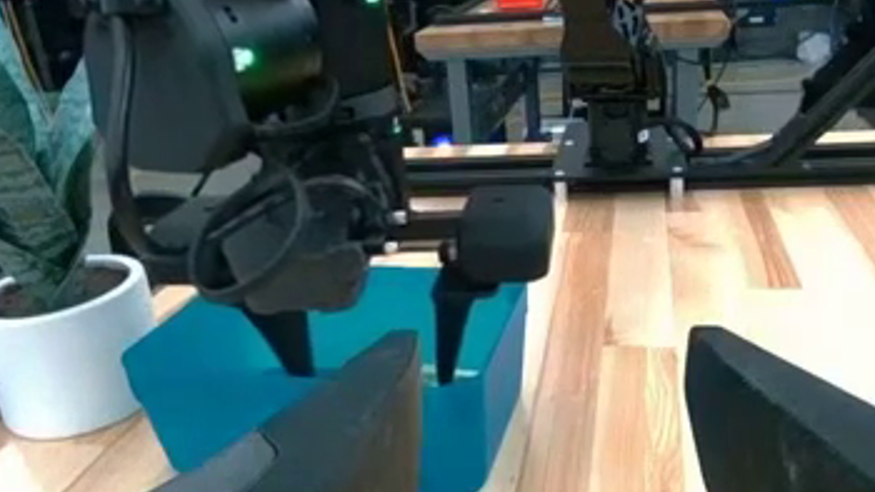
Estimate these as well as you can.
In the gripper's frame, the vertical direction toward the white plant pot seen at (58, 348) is down.
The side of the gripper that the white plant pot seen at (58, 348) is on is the left.
